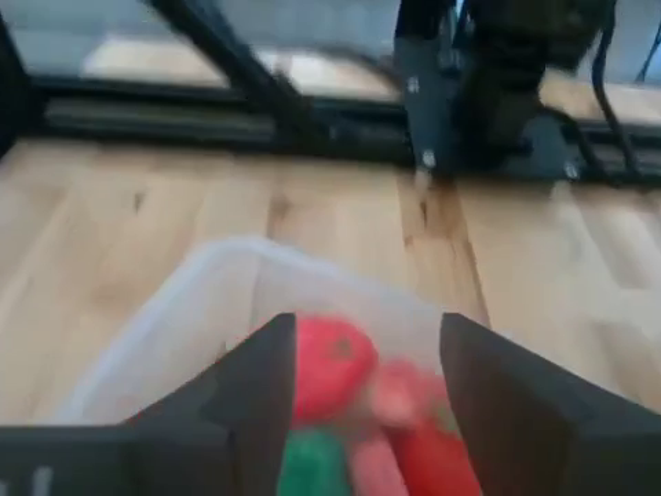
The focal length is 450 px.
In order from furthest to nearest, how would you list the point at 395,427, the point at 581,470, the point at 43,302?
the point at 43,302
the point at 395,427
the point at 581,470

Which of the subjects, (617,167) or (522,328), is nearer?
(522,328)

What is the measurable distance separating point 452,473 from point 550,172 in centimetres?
24.4

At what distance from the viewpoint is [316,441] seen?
15.9 cm

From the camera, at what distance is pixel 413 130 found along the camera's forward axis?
0.339m

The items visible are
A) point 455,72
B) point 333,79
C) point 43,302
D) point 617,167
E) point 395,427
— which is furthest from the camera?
point 333,79

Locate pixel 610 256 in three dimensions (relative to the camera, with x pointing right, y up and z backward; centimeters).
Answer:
(19.4, -0.6, -30.6)

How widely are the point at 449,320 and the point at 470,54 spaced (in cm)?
26.9

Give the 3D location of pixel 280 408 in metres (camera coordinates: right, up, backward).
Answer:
(-0.010, -0.030, -0.084)

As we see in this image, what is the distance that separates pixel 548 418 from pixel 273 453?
0.046 m

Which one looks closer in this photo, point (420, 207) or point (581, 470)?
point (581, 470)

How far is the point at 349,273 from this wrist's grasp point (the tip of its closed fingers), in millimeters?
168

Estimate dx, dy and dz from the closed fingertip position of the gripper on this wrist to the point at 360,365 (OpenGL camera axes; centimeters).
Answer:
(0.1, -2.8, -7.0)

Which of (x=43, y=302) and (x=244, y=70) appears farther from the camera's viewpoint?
(x=244, y=70)

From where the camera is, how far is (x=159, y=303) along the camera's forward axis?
0.822ft

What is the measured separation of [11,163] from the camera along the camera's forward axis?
321 millimetres

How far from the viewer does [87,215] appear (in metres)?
0.293

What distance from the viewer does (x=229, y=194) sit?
0.317 m

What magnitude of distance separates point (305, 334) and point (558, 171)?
0.802ft

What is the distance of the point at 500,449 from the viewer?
77mm

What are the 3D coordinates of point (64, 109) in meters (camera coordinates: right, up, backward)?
(-0.206, 0.107, -0.343)

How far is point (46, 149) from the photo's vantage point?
1.099ft

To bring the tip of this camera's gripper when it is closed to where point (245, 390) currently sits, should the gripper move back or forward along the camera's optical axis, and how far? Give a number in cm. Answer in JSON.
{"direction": "back", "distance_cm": 4.3}

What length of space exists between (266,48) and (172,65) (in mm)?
102

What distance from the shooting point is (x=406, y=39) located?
0.443 m

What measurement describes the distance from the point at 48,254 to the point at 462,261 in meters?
0.257

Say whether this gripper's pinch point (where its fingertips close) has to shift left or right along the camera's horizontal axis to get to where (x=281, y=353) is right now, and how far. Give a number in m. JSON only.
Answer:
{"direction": "left", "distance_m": 0.020}
